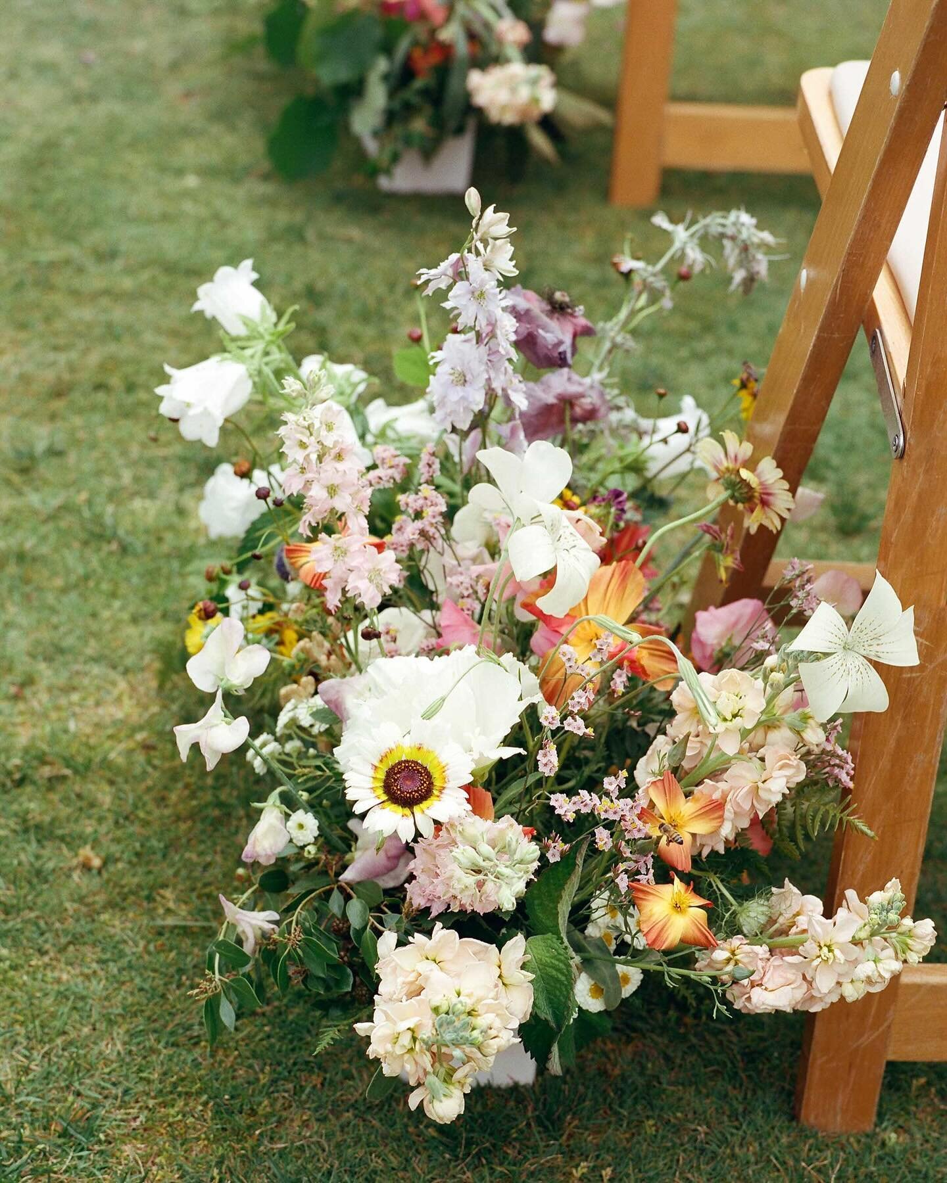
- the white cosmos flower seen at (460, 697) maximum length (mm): 99
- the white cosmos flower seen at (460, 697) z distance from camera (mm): 1104
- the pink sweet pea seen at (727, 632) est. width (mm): 52
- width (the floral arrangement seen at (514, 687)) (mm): 437
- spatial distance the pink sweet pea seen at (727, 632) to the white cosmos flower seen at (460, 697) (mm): 233
